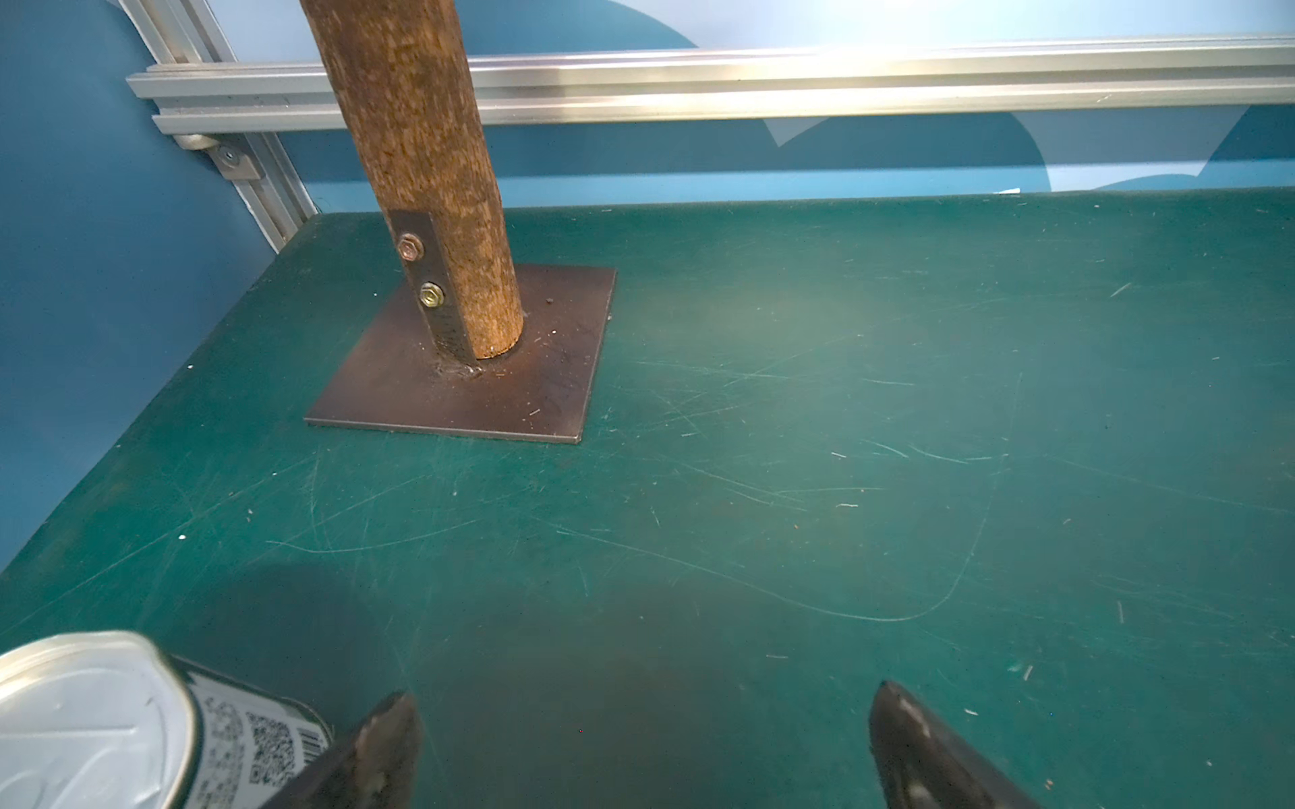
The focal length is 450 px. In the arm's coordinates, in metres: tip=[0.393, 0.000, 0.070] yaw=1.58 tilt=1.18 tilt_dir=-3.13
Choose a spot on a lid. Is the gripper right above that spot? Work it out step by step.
Lid: pixel (105, 717)
Going straight down, the gripper lands at: (641, 751)
Error right in the picture ≈ -0.120 m
Error up in the picture ≈ -0.001 m
Picture right, in the arm's axes = (cos(yaw), sin(yaw)) = (cos(1.58), sin(1.58)) = (-0.009, 1.000)
Picture up, in the arm's axes = (-sin(yaw), cos(yaw)) = (-1.000, -0.009)
Move = error right × picture right + error up × picture up = -0.120 × (-0.009, 1.000) + (-0.001) × (-1.000, -0.009) = (0.002, -0.120) m
Goal = tip + move = (0.393, 0.000) + (0.002, -0.120) = (0.395, -0.120) m
Length of the move = √(0.002² + (-0.120)²) = 0.120 m
Lined up (within 0.02 m)? 0.120 ≥ 0.02, so no
